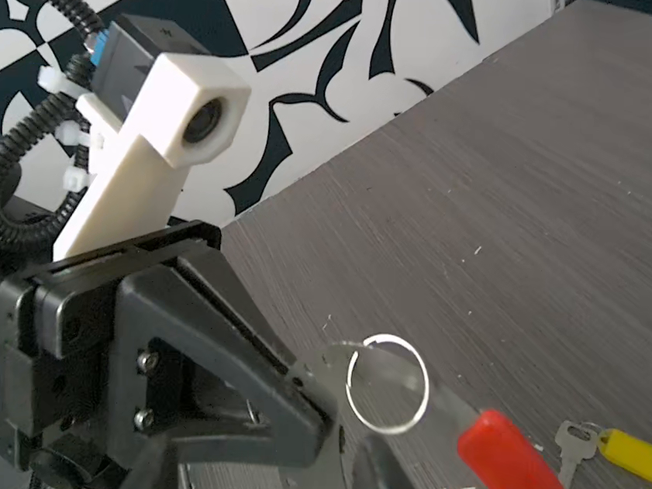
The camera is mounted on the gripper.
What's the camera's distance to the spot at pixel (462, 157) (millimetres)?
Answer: 628mm.
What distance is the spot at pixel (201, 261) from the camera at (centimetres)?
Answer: 20.2cm.
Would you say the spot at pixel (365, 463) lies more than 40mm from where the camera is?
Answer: Yes.
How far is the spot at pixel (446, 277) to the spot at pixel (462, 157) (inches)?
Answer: 6.4in.
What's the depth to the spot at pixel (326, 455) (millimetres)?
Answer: 179mm.
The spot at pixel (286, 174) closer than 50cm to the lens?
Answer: No.
